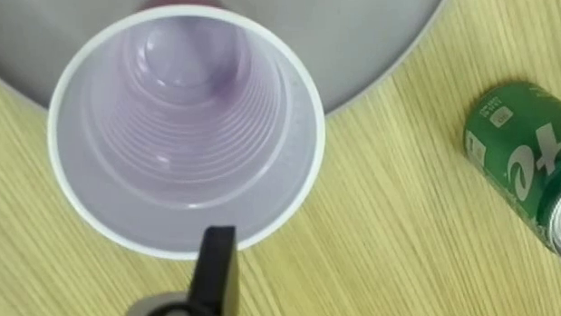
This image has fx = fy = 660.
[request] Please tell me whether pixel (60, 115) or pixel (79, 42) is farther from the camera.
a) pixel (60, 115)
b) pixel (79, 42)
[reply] b
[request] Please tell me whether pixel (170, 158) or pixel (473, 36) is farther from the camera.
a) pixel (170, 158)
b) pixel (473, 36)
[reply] b
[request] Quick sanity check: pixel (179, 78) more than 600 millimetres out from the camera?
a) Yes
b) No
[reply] b
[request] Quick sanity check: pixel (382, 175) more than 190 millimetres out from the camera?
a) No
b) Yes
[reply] b
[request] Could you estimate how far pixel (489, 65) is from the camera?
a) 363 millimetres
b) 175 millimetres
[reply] a
